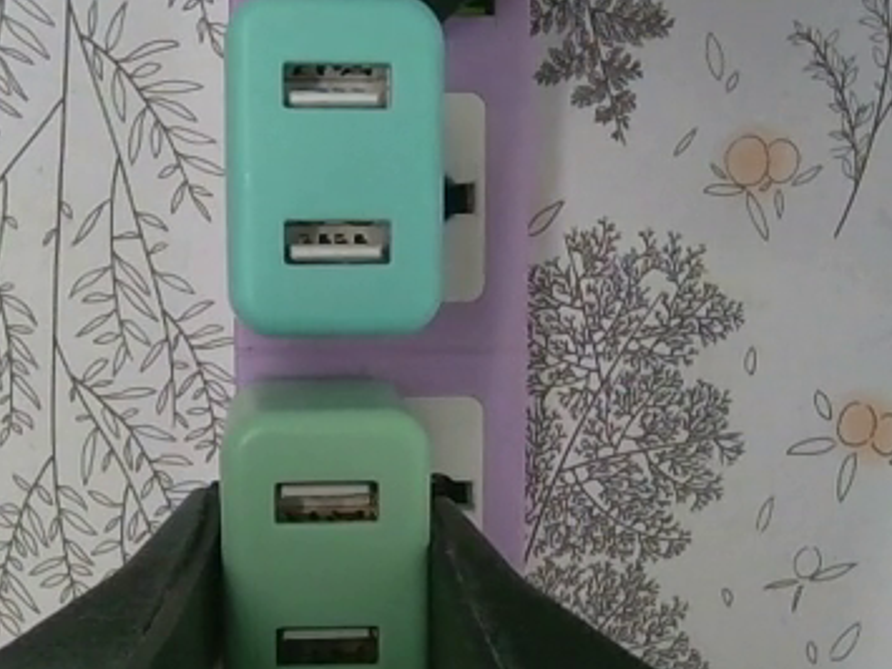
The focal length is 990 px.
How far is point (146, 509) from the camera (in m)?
0.192
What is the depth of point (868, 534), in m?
0.214
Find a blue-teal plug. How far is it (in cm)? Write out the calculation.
Location: (332, 164)
Opposite edges: (227, 164), (446, 164)
Span in pixels = 446 − 227 = 219 px
Actual span ≈ 2.6 cm
Distance from the camera = focal length × actual span ÷ span in pixels = 990 × 2.6 ÷ 219 = 11.8 cm
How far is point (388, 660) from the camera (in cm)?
12.5
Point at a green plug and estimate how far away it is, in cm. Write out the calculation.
Location: (325, 584)
Opposite edges: (221, 559), (427, 552)
Span in pixels = √((427 − 221)² + (559 − 552)²) = 206 px
Actual span ≈ 2.6 cm
Distance from the camera = focal length × actual span ÷ span in pixels = 990 × 2.6 ÷ 206 = 12.5 cm
